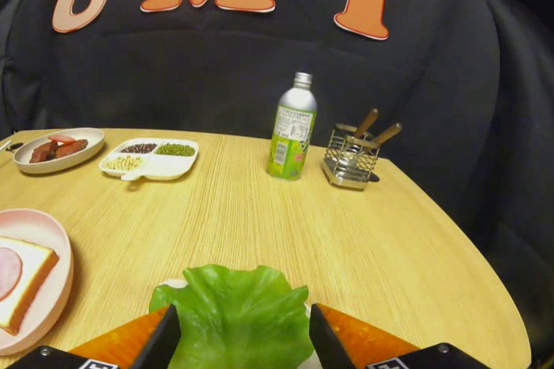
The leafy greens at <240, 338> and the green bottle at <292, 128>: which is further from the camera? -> The green bottle.
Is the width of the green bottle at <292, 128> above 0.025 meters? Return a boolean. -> True
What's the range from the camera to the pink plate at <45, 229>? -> About 22.7 centimeters.
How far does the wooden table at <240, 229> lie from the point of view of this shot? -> About 30.7 centimeters.
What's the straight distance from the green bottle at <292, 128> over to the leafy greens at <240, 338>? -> About 34.0 centimeters.
